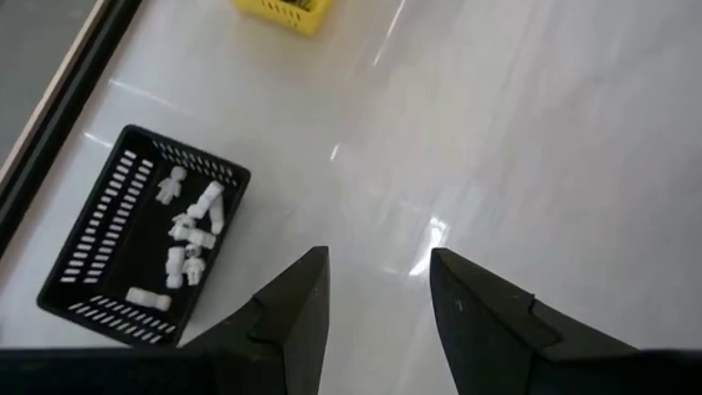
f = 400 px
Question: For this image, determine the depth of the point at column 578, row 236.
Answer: The depth is 37.1 centimetres.

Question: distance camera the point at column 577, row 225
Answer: Somewhere near 37.3 centimetres.

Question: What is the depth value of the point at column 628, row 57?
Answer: Its depth is about 40.1 centimetres.

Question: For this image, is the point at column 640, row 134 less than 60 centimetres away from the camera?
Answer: Yes

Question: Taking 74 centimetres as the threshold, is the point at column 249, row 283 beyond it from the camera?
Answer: No

